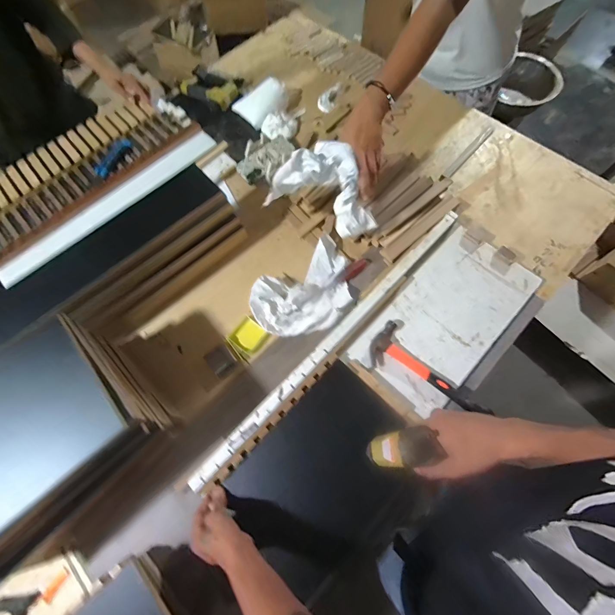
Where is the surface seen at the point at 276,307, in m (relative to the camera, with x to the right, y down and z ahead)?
(-0.067, 0.000, 0.664)

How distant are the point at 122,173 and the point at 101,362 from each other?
1.914 ft

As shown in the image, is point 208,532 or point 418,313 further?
point 418,313

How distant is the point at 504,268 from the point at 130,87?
1101 mm

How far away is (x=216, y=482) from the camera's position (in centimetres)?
54.4

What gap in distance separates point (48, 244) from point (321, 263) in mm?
671

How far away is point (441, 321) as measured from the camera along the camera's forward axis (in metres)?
0.653

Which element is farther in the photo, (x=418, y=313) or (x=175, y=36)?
(x=175, y=36)

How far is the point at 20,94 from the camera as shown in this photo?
804mm

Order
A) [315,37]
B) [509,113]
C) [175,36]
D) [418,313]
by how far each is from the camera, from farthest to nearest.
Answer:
[175,36]
[509,113]
[315,37]
[418,313]

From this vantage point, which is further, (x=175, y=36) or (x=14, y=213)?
(x=175, y=36)

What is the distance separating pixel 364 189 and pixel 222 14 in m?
1.994

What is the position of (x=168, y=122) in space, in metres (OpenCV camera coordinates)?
(-0.394, -0.524, 0.875)

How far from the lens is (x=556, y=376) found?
4.344 ft

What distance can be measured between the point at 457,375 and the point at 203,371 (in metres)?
0.524

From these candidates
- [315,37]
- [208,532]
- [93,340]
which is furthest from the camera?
[315,37]

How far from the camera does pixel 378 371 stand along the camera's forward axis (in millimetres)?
623

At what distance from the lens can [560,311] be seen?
1303 mm

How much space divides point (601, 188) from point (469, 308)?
500mm

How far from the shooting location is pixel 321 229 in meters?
0.755

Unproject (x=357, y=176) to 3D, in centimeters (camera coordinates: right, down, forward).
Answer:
(9.4, -24.6, 58.1)

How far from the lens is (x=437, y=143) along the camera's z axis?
827mm

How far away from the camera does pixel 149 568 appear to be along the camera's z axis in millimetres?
532
